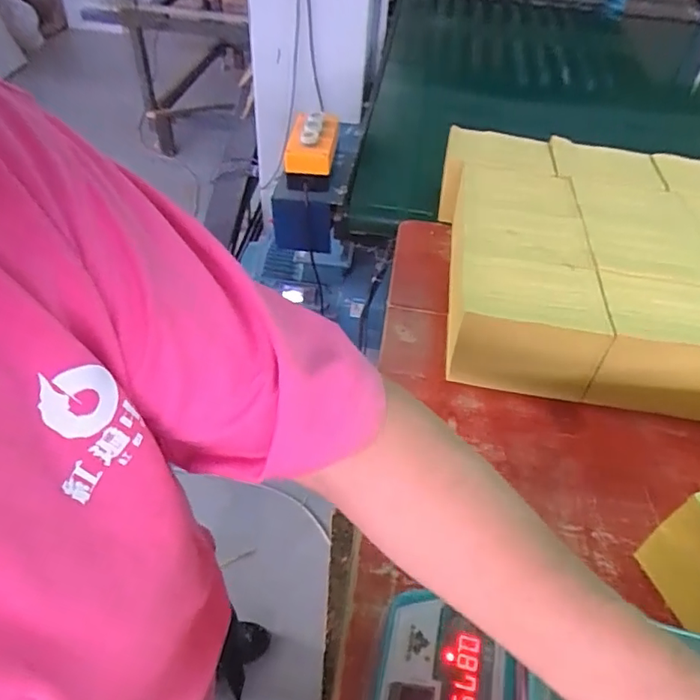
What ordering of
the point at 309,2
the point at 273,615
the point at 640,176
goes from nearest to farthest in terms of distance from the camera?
the point at 640,176, the point at 309,2, the point at 273,615

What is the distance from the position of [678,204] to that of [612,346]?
1.103 feet

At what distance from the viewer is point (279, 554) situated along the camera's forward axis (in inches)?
54.36

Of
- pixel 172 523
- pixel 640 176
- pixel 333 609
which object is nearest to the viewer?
pixel 172 523

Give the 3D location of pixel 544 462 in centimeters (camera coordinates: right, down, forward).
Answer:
(21.0, 12.2, 58.5)

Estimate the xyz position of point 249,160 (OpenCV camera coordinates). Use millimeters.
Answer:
(-293, -552, 1576)

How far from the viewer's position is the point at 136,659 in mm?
233

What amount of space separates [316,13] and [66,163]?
3.877ft

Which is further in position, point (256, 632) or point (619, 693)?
point (256, 632)

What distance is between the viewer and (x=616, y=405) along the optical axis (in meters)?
0.641

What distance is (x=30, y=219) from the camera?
0.602 feet

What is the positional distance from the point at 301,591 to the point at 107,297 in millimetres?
1288

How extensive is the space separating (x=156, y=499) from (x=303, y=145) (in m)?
0.701

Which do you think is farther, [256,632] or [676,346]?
[256,632]

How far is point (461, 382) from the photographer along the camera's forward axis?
0.654 metres

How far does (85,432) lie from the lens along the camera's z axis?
0.208 metres

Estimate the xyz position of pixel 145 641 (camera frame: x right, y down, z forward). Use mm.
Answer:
(-91, 129, 240)

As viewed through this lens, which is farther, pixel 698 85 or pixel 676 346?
pixel 698 85

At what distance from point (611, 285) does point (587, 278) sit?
0.027 m

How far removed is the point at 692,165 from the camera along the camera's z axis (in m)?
0.865

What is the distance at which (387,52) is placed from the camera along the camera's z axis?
55.29 inches

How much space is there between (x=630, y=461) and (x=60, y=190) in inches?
23.81

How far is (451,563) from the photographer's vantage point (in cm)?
29.7
